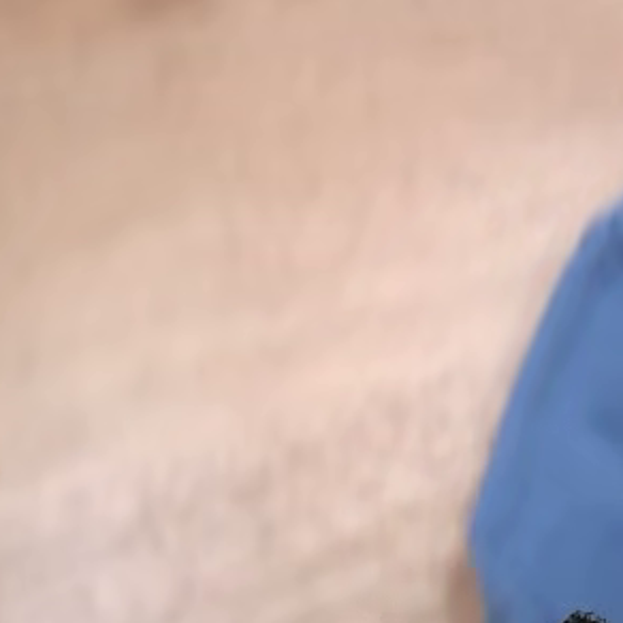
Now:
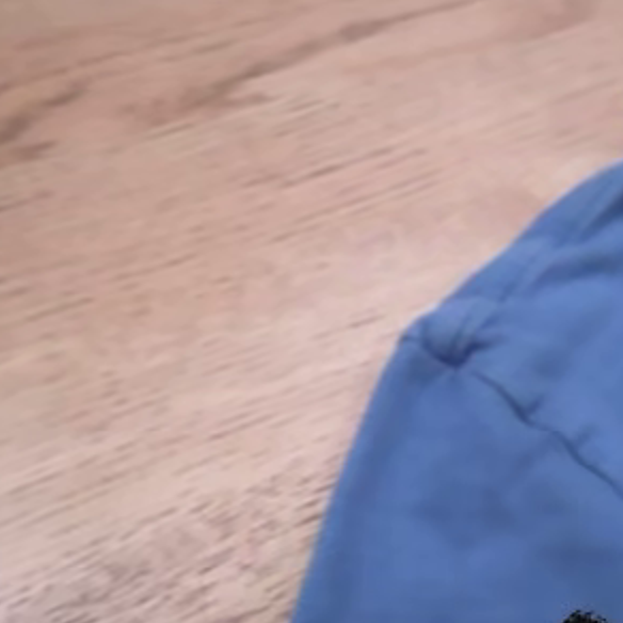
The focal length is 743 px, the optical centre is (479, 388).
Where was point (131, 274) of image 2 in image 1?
[300, 144]
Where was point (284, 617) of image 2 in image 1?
[459, 513]
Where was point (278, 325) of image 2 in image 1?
[451, 208]
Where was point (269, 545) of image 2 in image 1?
[445, 438]
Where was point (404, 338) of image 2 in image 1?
[589, 231]
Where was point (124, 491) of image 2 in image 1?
[300, 371]
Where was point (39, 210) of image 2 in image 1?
[207, 70]
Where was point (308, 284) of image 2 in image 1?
[482, 165]
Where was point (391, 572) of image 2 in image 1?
[571, 479]
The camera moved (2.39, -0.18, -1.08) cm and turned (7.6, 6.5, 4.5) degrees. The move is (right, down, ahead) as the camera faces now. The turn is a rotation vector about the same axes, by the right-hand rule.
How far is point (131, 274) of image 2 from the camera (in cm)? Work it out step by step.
Match in image 1: (300, 144)
Lens distortion: small
With the camera's turn undone = (300, 144) rotated by (-7.6, -6.5, -4.5) degrees = (200, 261)
Parallax in x = 200 − 131 = 69 px
Pixels from centre = 200 − 479 = -279 px
Depth = (focal length × move right − pixels from centre × move ahead) ÷ parallax = (743 × 2.39 − (-279) × (-1.08)) ÷ 69 = (1775.77 − 301.32) ÷ 69 = 1474.45 ÷ 69 = 21.4 cm
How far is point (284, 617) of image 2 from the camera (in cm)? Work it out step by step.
Match in image 1: (459, 513)
Lens distortion: small
With the camera's turn undone = (459, 513) rotated by (-7.6, -6.5, -4.5) degrees = (386, 624)
Parallax in x = 386 − 284 = 102 px
Pixels from centre = 386 − 479 = -93 px
Depth = (focal length × move right − pixels from centre × move ahead) ÷ parallax = (743 × 2.39 − (-93) × (-1.08)) ÷ 102 = (1775.77 − 100.44) ÷ 102 = 1675.33 ÷ 102 = 16.4 cm
